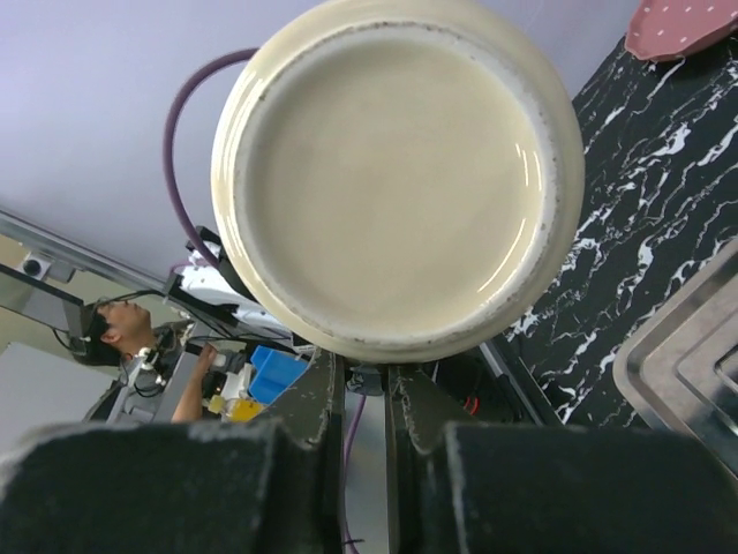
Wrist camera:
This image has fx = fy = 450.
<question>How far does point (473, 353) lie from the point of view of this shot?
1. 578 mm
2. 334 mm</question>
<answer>1</answer>
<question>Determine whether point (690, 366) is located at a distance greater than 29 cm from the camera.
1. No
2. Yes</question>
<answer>2</answer>
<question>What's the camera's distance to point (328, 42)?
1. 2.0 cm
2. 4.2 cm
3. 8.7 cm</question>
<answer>3</answer>
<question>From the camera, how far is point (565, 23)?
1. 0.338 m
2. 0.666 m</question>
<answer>2</answer>
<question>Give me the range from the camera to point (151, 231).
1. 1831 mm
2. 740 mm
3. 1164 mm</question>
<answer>2</answer>
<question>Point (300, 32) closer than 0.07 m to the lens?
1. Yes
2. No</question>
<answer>2</answer>
